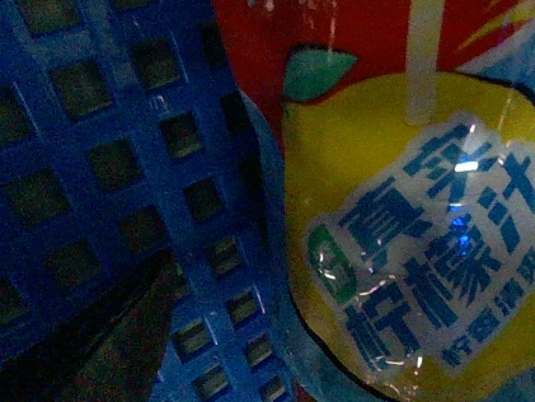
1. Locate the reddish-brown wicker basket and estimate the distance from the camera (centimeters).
reddish-brown wicker basket not found
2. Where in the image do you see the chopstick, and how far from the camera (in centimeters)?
not in the image
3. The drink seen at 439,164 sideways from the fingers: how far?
right 0.5 centimeters
